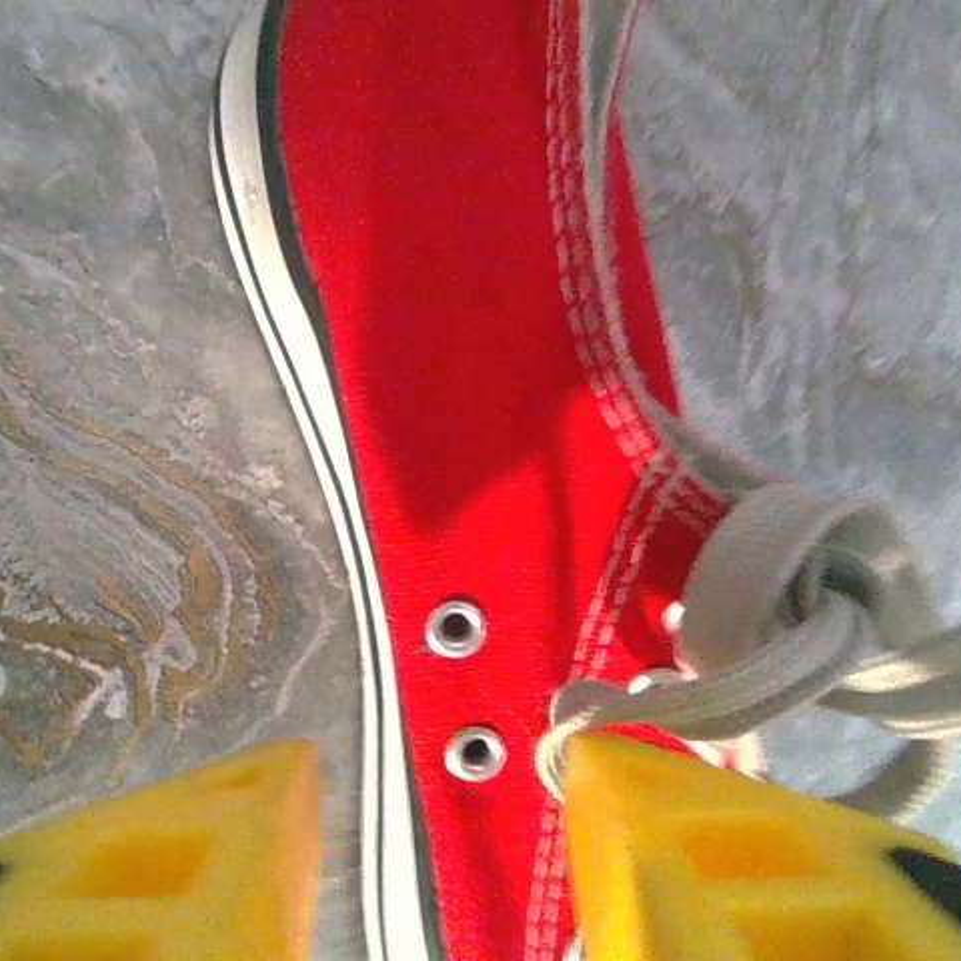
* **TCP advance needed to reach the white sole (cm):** 1.6
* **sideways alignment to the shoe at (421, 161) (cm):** 0.2 to the left
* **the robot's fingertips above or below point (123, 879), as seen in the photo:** above
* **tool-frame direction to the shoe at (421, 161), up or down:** up
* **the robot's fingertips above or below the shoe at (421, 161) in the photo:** below
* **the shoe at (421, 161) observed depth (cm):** 9.6
